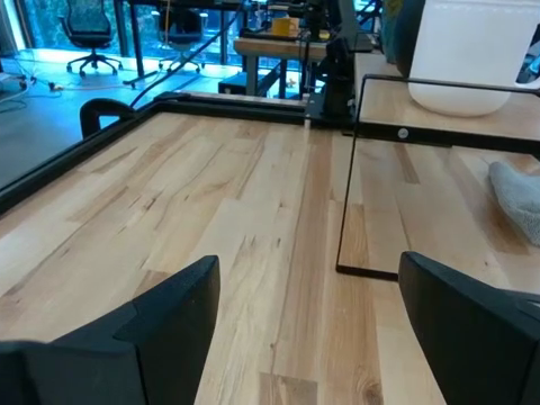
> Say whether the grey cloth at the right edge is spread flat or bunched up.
The grey cloth is bunched up.
> distance camera the spot at (519, 122)
0.306 m.
> How far from the camera would you say the spot at (469, 56) is?
0.285 m.
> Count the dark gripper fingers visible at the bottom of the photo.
Two
> How far back from the lens is the spot at pixel (140, 71)?
4.219 m.
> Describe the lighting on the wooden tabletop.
Bright and fairly even
